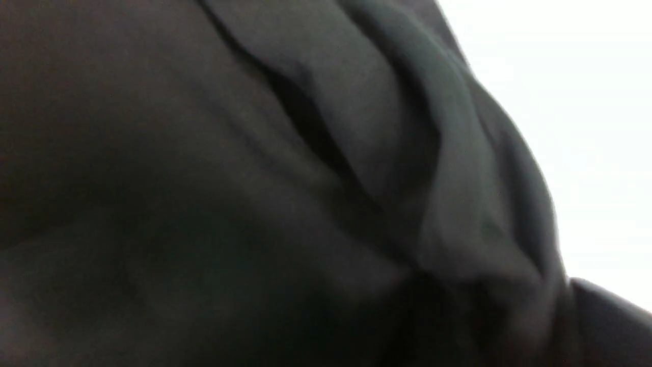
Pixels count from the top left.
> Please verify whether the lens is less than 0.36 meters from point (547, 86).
yes
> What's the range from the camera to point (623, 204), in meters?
0.184 meters, roughly.
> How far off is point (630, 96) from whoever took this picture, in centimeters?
It's roughly 18.4 centimeters from the lens.
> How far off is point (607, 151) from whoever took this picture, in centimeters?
That's 18.1 centimeters.
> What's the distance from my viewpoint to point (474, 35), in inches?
Around 6.4 inches.
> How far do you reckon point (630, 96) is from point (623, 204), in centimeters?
They're about 4.3 centimeters apart.
